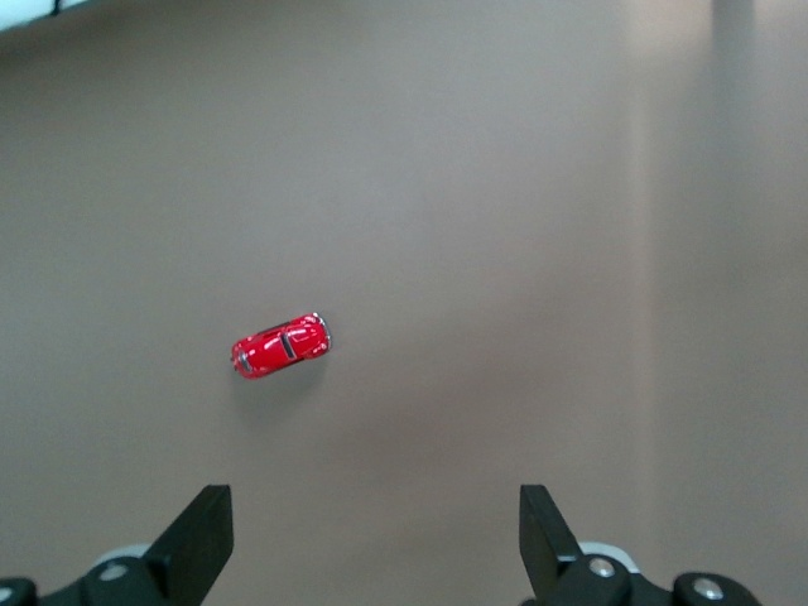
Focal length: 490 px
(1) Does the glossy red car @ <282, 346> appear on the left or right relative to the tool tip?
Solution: Left
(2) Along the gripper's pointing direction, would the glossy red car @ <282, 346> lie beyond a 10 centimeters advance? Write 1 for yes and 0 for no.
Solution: 1
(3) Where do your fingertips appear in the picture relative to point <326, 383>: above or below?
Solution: Below
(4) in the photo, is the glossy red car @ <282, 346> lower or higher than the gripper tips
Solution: Higher
